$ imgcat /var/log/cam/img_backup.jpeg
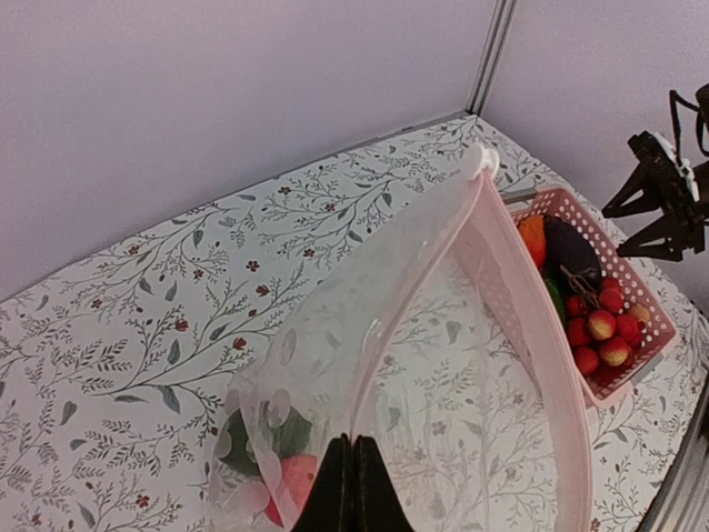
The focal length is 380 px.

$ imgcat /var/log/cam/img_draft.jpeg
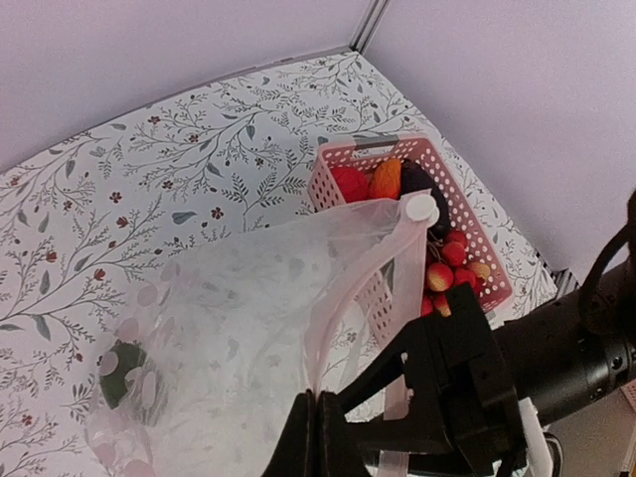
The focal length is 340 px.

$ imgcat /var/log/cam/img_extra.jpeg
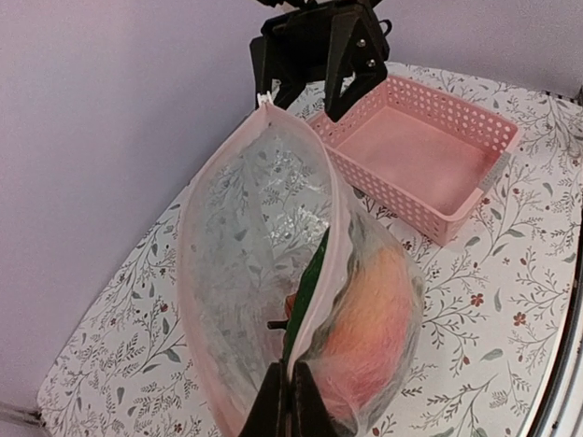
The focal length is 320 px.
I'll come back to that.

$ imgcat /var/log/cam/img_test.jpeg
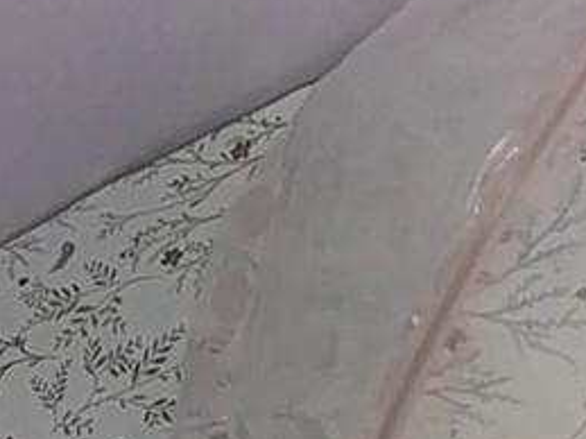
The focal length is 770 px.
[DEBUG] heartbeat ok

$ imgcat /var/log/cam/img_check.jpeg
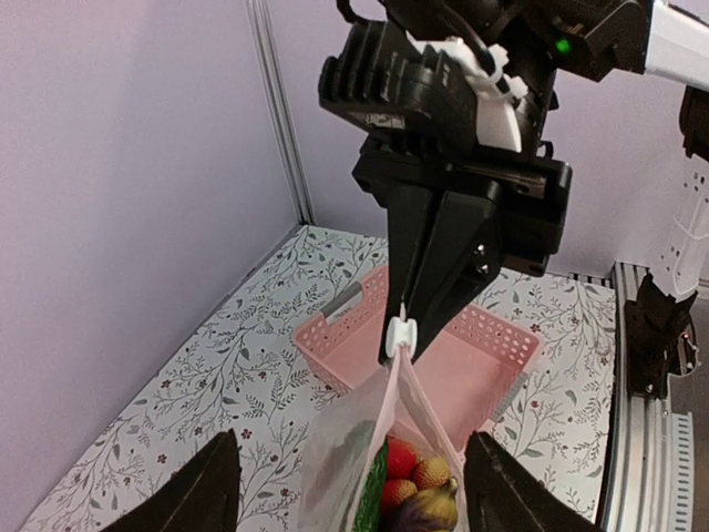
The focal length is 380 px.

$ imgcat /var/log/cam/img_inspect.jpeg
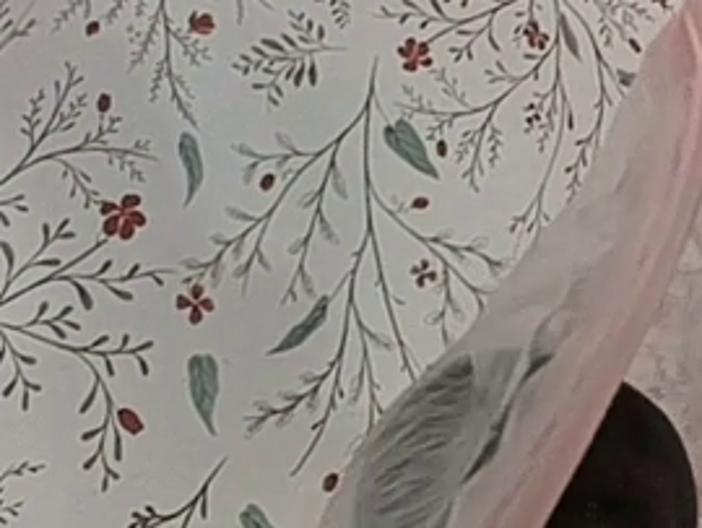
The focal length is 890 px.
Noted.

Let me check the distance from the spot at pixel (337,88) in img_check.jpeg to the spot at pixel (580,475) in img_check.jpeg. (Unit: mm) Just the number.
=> 507
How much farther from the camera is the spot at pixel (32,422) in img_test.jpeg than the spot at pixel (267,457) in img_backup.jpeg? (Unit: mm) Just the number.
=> 186
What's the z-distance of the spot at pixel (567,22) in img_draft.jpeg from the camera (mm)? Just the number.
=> 391
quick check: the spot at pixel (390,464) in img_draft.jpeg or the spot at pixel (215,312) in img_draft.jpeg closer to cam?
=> spot at pixel (390,464) in img_draft.jpeg
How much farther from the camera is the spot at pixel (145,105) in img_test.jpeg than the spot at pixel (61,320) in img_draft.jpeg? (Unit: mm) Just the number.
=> 230
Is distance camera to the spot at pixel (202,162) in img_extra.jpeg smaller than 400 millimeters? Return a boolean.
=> False
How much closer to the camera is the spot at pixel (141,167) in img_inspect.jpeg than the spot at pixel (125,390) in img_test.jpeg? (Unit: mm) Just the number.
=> 124
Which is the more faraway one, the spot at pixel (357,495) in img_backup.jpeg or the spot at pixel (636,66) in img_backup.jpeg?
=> spot at pixel (636,66) in img_backup.jpeg
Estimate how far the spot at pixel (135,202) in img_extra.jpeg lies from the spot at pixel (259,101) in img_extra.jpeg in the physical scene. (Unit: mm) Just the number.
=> 464
